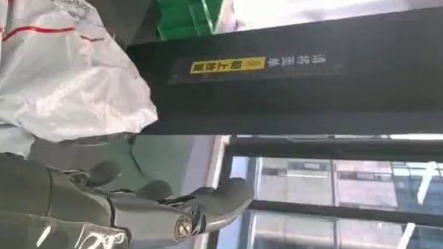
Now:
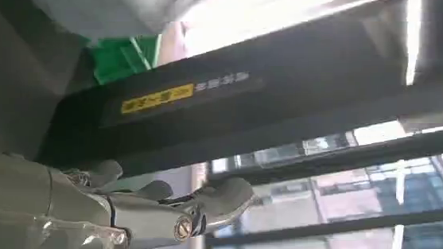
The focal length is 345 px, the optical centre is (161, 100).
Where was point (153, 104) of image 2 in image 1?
[223, 70]
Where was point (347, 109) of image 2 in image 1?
[428, 114]
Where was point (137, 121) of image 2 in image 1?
[203, 84]
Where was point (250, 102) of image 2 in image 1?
[324, 86]
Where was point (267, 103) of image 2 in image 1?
[343, 91]
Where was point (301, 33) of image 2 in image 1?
[390, 24]
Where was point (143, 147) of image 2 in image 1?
[208, 110]
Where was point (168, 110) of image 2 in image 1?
[236, 79]
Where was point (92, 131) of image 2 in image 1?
[158, 85]
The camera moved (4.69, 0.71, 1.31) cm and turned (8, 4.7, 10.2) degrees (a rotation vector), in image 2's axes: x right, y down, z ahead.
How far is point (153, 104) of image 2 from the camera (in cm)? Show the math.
In image 1: (223, 70)
Lens distortion: small
Corrected for the turn = (223, 70) rotated by (-8, -4.7, -10.2) degrees = (192, 110)
Parallax in x = 192 - 153 = 39 px
Pixels from centre = 192 - 161 = 31 px
Depth = (focal length * move right - pixels from centre * move ahead) / parallax = (345 * 4.69 - 31 * 1.31) / 39 = (1618.05 - 40.61) / 39 = 1577.44 / 39 = 40.4 cm
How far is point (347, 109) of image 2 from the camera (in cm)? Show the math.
In image 1: (428, 114)
Lens distortion: small
Corrected for the turn = (428, 114) rotated by (-8, -4.7, -10.2) degrees = (389, 117)
Parallax in x = 389 - 347 = 42 px
Pixels from centre = 389 - 161 = 228 px
Depth = (focal length * move right - pixels from centre * move ahead) / parallax = (345 * 4.69 - 228 * 1.31) / 42 = (1618.05 - 298.68) / 42 = 1319.37 / 42 = 31.4 cm
